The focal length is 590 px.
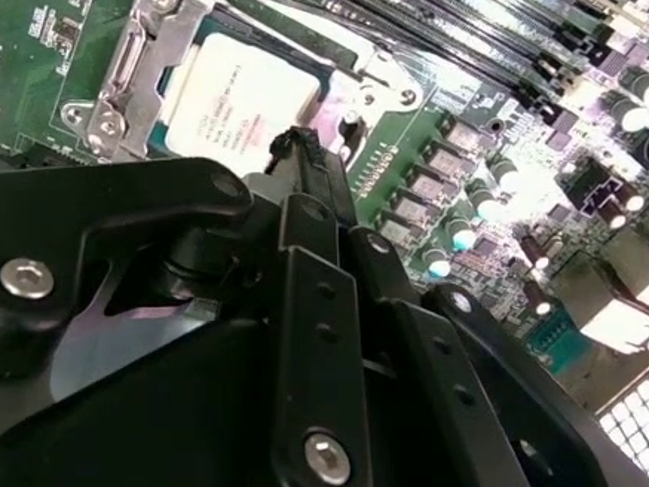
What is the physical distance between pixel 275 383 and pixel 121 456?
0.02 metres

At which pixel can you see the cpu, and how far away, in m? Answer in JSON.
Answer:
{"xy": [233, 107], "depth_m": 0.181}

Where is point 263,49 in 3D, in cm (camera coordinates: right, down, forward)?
(-1.8, -5.9, 17.4)

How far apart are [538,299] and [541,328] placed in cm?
2.4

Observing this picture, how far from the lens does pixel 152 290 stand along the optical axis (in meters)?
0.11

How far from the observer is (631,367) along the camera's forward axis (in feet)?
0.73

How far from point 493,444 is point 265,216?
0.201 ft

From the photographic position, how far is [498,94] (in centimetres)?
19.4

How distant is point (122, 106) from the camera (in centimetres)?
18.2

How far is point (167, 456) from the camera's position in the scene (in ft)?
0.21

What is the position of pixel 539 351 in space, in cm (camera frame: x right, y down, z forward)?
(8.8, 4.4, 25.5)

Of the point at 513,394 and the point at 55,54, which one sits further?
the point at 55,54

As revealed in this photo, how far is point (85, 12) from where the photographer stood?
0.17 m

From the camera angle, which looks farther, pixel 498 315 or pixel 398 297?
pixel 498 315

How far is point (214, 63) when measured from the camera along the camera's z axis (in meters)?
0.17

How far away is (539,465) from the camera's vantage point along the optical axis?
4.01 inches

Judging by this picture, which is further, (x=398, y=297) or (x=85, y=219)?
(x=398, y=297)

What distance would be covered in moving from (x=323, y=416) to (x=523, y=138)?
15.9cm
